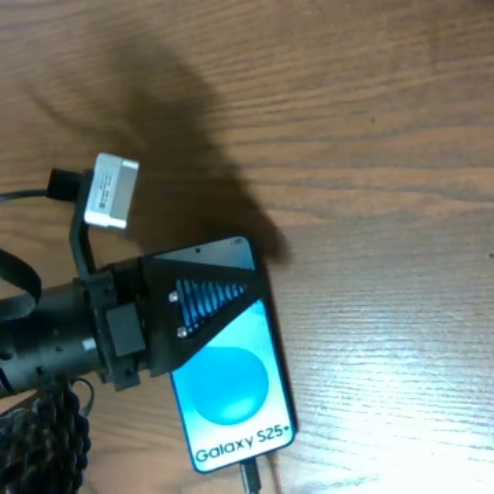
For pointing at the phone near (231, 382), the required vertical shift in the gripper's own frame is down.
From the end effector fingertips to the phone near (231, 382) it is 9.2 in.
